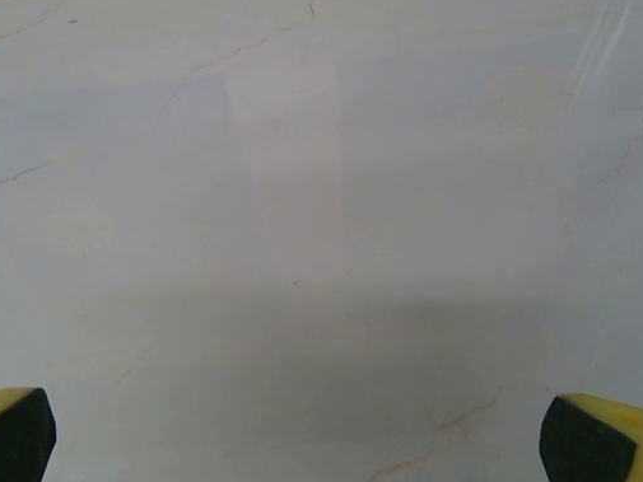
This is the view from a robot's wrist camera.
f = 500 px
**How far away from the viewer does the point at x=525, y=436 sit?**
It's about 18.6 cm away.

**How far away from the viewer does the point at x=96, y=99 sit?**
It's about 31.9 cm away.

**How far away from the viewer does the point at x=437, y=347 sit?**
It's about 20.8 cm away.

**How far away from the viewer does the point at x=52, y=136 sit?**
It's about 29.9 cm away.

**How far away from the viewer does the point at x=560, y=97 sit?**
It's about 29.5 cm away.

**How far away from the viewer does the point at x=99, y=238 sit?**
It's about 25.0 cm away.

